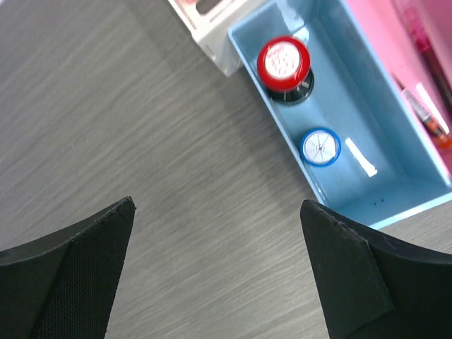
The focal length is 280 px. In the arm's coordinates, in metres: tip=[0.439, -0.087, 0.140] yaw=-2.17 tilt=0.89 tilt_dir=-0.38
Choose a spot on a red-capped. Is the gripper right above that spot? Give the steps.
Red-capped: pixel (283, 60)
Spot straight below the gripper: (255, 187)
Gap right in the image ≈ 0.031 m
Gap up in the image ≈ 0.089 m
Image right, in the arm's axes = (cos(yaw), sin(yaw)) = (cos(-2.17), sin(-2.17)) = (-0.564, -0.826)
Image up, in the arm's axes = (-sin(yaw), cos(yaw)) = (0.826, -0.564)
Move = gap right × image right + gap up × image up = 0.031 × (-0.564, -0.826) + 0.089 × (0.826, -0.564) = (0.056, -0.076) m
Goal = tip + move = (0.439, -0.087) + (0.056, -0.076) = (0.495, -0.163) m
Length of the move = √(0.056² + (-0.076)²) = 0.094 m
Lined up (within 0.02 m)? 0.094 ≥ 0.02, so no
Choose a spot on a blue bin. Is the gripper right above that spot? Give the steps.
Blue bin: pixel (355, 102)
Spot straight below the gripper: (255, 187)
Gap right in the image ≈ 0.088 m
Gap up in the image ≈ 0.076 m
Image right, in the arm's axes = (cos(yaw), sin(yaw)) = (cos(-2.17), sin(-2.17)) = (-0.564, -0.826)
Image up, in the arm's axes = (-sin(yaw), cos(yaw)) = (0.826, -0.564)
Move = gap right × image right + gap up × image up = 0.088 × (-0.564, -0.826) + 0.076 × (0.826, -0.564) = (0.013, -0.116) m
Goal = tip + move = (0.439, -0.087) + (0.013, -0.116) = (0.452, -0.203) m
Length of the move = √(0.013² + (-0.116)²) = 0.117 m
Lined up (within 0.02 m)? 0.117 ≥ 0.02, so no
